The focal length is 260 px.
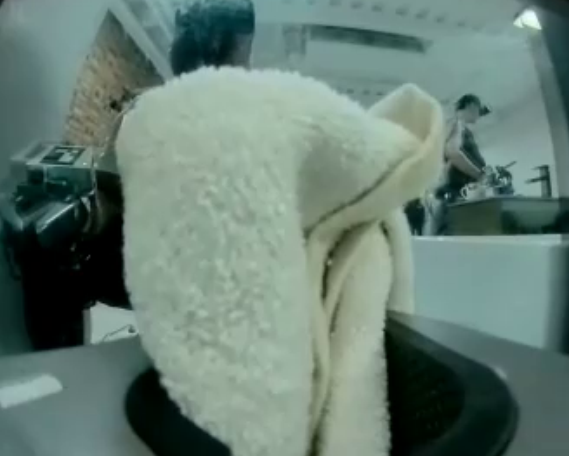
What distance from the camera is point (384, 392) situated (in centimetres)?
8.6

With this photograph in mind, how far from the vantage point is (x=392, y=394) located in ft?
0.28

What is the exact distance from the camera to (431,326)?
0.249ft

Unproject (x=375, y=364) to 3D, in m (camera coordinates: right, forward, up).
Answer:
(0.029, 0.083, -0.047)

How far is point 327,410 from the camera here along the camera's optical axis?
83mm

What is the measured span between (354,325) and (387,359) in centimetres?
2.0

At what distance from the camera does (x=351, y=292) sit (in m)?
0.08

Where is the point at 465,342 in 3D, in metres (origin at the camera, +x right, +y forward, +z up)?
(0.048, 0.062, -0.034)

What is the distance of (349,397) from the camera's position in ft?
0.27

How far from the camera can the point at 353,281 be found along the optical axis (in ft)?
0.28

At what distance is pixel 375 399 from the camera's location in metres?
0.08
